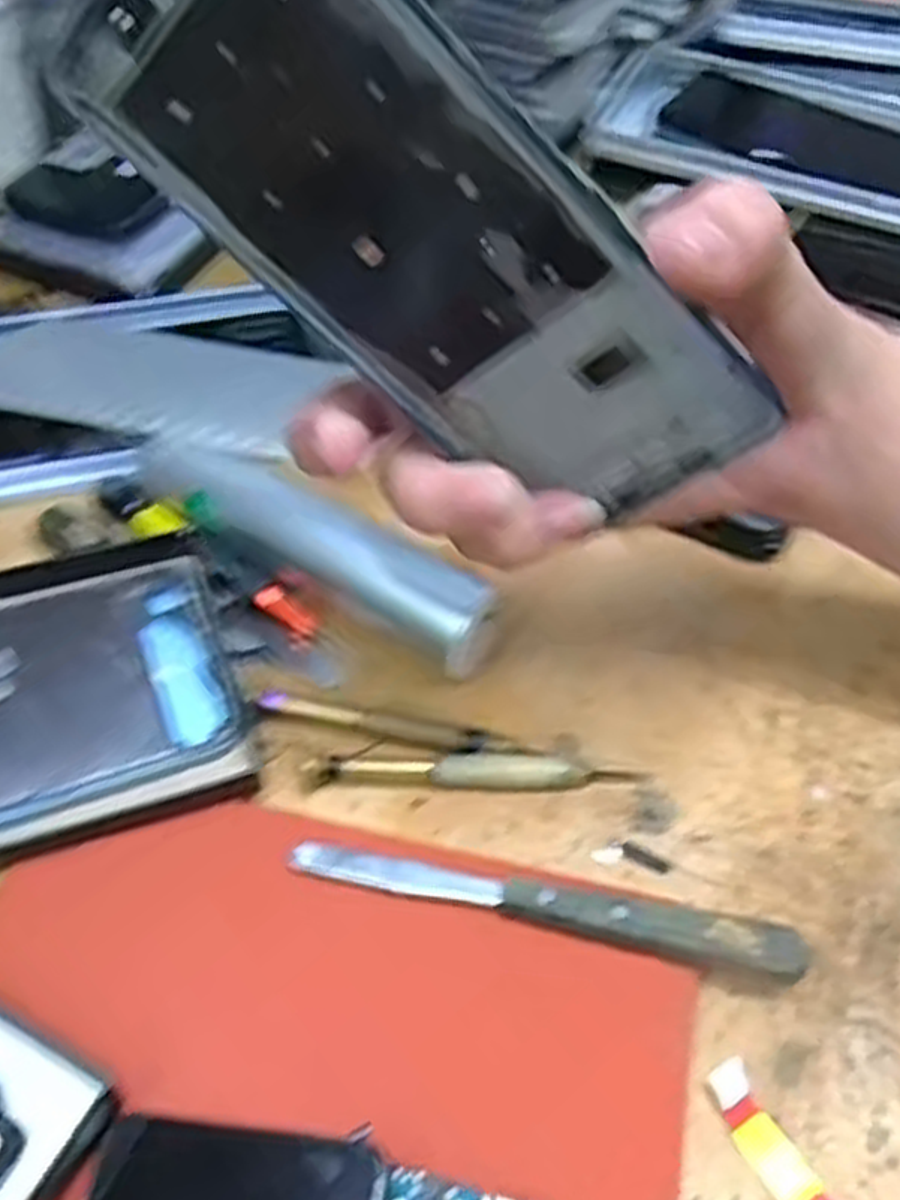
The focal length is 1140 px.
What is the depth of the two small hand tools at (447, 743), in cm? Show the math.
Edge pixels: (251, 703), (642, 778)
Physical size ≈ 12.7 cm
Size in pixels = √((642 − 251)² + (778 − 703)²) = 398 px
Distance from the camera = focal length × physical size ÷ size in pixels = 1140 × 12.7 ÷ 398 = 36.4 cm
